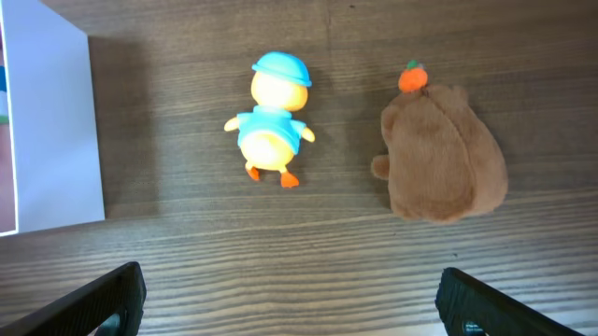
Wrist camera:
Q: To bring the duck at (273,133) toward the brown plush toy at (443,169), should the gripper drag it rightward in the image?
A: Yes
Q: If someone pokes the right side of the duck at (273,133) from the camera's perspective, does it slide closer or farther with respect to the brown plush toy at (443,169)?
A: Farther
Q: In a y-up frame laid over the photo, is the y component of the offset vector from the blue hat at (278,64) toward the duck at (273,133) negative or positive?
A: Negative
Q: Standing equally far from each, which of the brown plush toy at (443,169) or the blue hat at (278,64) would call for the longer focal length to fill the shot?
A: The blue hat
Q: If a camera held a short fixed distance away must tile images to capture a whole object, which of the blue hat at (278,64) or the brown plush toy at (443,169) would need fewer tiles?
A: The blue hat
